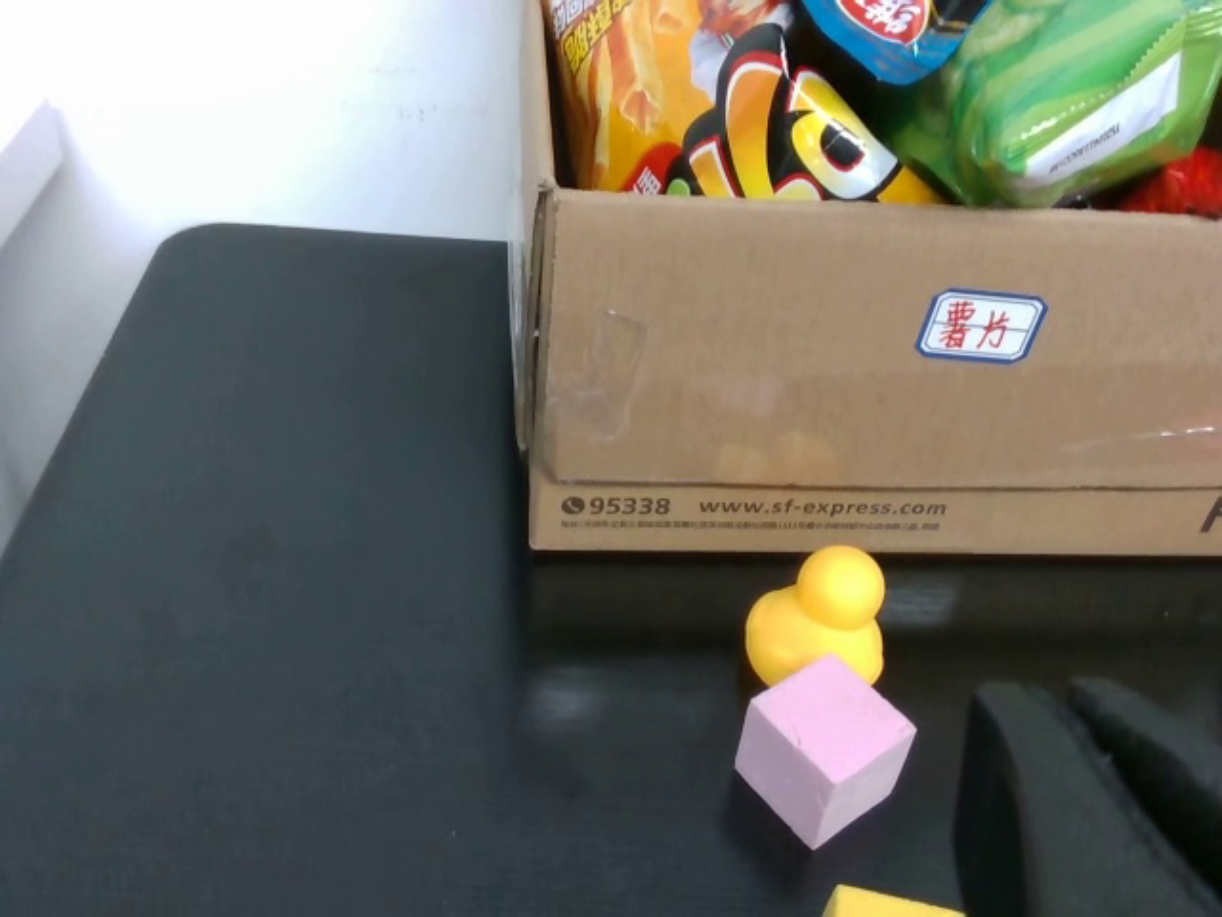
The span of the pink block seen at (825, 746) from edge to edge is 0.049 metres.
In the comparison between the yellow rubber duck seen at (804, 621) and the packet seen at (1062, 100), the closer to the camera is the packet.
Between the yellow rubber duck seen at (804, 621) and the pink block seen at (825, 746), the distance is 0.060 metres.
From the lens, the pink block seen at (825, 746) is about 0.345 metres away.
